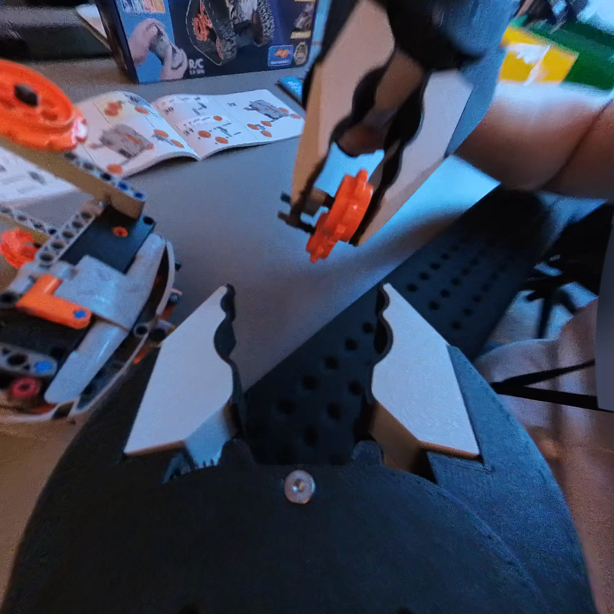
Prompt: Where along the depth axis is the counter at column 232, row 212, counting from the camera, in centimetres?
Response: Looks like 26.2 centimetres.

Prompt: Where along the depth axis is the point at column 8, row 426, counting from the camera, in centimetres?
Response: Looks like 10.3 centimetres.

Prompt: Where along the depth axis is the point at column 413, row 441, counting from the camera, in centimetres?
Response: Looks like 6.2 centimetres.

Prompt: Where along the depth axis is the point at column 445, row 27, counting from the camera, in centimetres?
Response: Looks like 12.8 centimetres.

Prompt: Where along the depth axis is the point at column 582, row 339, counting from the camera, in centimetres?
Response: Looks like 20.7 centimetres.

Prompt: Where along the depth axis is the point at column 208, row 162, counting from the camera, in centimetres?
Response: Looks like 29.5 centimetres.

